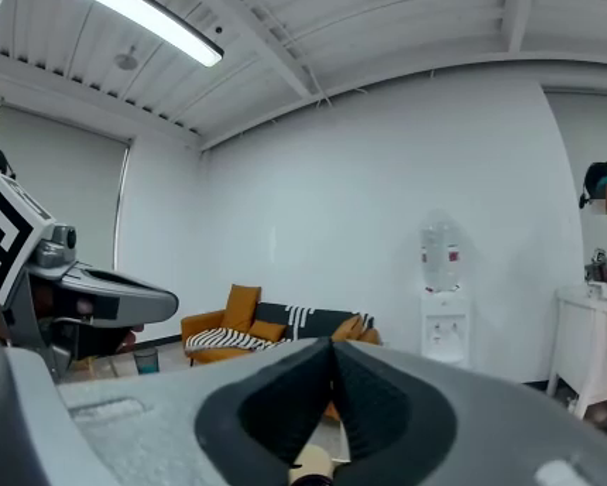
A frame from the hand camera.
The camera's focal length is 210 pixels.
**Question:** For this image, is the camera closer to point [428, 277] or not, when compared with point [304, 311]? Yes or no?
**Answer:** yes

**Question:** Which is further into the scene, point [517, 141] or point [266, 95]?
**Answer:** point [266, 95]

**Question:** Distance of point [424, 284] relative to point [304, 311]? In feet, please.
**Answer:** 3.6

**Question:** How far into the scene is point [294, 334], counting from the camera? In feet, please.
**Answer:** 6.2

**Question:** Tell me the distance from the viewpoint to point [424, 284]. In feet, please.
**Answer:** 4.4

**Question:** Find the real distance, not the image one, between point [266, 95] and point [428, 277]. In feet, please.
**Answer:** 8.1

**Question:** Estimate the real-world distance between point [517, 141] and point [294, 334]. In feet, please.
**Answer:** 8.3

**Question:** What is the distance between the camera and point [436, 228]? In feet, please.
**Answer:** 4.0

